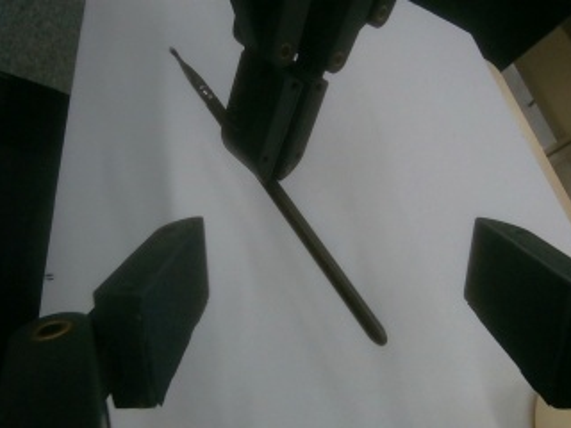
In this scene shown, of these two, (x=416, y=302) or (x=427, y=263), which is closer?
(x=416, y=302)

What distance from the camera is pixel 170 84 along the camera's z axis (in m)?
0.243

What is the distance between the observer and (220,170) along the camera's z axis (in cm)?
23.0

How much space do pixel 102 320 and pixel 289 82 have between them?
8.8 centimetres

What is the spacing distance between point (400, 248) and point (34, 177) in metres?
0.230

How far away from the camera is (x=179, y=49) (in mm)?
260

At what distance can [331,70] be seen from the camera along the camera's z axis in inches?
5.18

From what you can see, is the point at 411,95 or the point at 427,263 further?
the point at 411,95

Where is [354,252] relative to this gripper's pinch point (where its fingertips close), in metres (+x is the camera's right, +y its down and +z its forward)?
(0.031, 0.018, 0.137)

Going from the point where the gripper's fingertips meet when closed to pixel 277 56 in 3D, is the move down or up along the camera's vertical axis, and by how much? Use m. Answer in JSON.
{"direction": "up", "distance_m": 0.055}

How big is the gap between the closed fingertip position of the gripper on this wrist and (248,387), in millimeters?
104

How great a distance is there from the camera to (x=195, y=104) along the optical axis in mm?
244

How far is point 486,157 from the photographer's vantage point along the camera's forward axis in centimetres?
40.4

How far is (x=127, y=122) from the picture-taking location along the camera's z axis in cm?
21.5

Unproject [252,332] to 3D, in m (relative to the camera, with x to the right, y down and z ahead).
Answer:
(-0.016, 0.058, 0.192)

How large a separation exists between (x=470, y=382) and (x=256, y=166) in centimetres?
20.8

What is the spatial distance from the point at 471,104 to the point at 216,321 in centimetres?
40.9

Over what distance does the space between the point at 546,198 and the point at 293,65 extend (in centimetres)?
42.4

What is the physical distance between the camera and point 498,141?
43.7cm

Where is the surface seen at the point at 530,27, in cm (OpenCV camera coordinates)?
(76.3, -58.0, 116.2)

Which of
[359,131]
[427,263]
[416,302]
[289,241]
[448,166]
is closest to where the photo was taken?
[289,241]

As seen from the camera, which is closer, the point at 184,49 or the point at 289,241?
the point at 289,241

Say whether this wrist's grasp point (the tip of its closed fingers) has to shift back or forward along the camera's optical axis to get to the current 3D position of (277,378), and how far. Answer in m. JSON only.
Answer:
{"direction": "forward", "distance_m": 0.075}

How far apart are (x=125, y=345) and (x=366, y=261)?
20.0 cm

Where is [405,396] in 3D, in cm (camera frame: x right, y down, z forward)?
(6.8, 10.4, 21.6)

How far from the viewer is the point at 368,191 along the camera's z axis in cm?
28.5

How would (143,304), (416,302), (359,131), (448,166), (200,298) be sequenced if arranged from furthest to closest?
1. (448,166)
2. (359,131)
3. (416,302)
4. (200,298)
5. (143,304)
